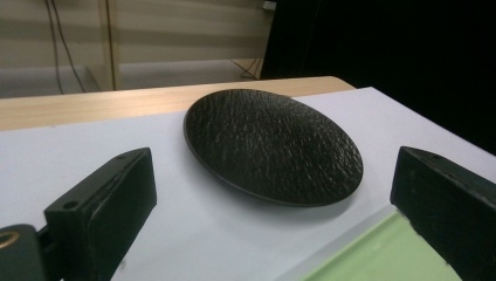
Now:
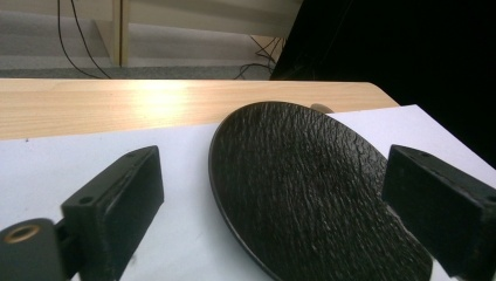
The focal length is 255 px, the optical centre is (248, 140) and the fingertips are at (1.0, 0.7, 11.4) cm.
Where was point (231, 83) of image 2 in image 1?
[205, 86]
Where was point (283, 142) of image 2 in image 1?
[245, 116]
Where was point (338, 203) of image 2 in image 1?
[291, 152]
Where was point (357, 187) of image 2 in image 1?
[307, 141]
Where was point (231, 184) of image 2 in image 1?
[200, 140]
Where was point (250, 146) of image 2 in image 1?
[217, 119]
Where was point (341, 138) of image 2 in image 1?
[294, 111]
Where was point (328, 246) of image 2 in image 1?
[279, 176]
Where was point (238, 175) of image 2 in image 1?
[207, 135]
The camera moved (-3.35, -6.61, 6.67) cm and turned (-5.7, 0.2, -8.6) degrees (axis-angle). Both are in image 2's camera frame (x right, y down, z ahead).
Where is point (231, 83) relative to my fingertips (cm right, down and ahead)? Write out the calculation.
Same point in image 1: (205, 86)
Lens distortion: small
With the camera's turn undone = (205, 86) rotated by (5.7, -0.2, 8.6) degrees = (214, 53)
Disparity in y = 53 − 83 = -30 px
Pixels from centre = 53 − 140 = -87 px
Depth = (focal length × move down − pixels from centre × move ahead) / disparity = (255 × (-6.61) − (-87) × 6.67) / (-30) = (-1685.55 − (-580.29)) / (-30) = -1105.26 / (-30) = 36.8 cm
Right of the camera = (x − centre x) × depth / focal length = (231 − 248) × 36.8 / 255 = -2.5 cm
Down from the camera = (y − centre y) × depth / focal length = (83 − 140) × 36.8 / 255 = -8.2 cm
From the fingertips = (right, down, depth) − fingertips = (-2.5, -8.2, 36.8) − (1.0, 0.7, 11.4) = (-3.5, -8.9, 25.4) cm
Between the fingers? no
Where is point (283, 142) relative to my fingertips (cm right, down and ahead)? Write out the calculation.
Same point in image 1: (245, 116)
Lens distortion: small
With the camera's turn undone = (245, 116) rotated by (5.7, -0.2, 8.6) degrees = (250, 90)
Disparity in y = 90 − 142 = -52 px
Pixels from centre = 90 − 140 = -50 px
Depth = (focal length × move down − pixels from centre × move ahead) / disparity = (255 × (-6.61) − (-50) × 6.67) / (-52) = (-1685.55 − (-333.5)) / (-52) = -1352.05 / (-52) = 26.0 cm
Right of the camera = (x − centre x) × depth / focal length = (283 − 248) × 26.0 / 255 = 3.6 cm
Down from the camera = (y − centre y) × depth / focal length = (142 − 140) × 26.0 / 255 = 0.2 cm
From the fingertips = (right, down, depth) − fingertips = (3.6, 0.2, 26.0) − (1.0, 0.7, 11.4) = (2.6, -0.5, 14.6) cm
Between the fingers? no
